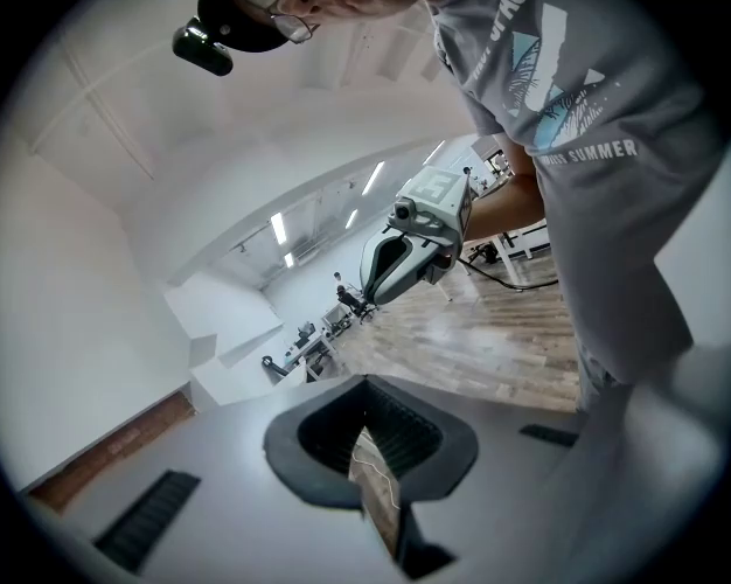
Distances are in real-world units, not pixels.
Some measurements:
Measure the spot at pixel (399,329) to the spot at pixel (363,327), straight line. Tell me briefly. -> approx 5.6 ft
What depth does the camera see the spot at pixel (294,222) at? Tell me briefly. -> 12.6 ft, roughly.
I need to know which of the spot at pixel (265,341) and the spot at pixel (267,187) is farther from the camera. Tell me briefly. -> The spot at pixel (265,341) is further away.
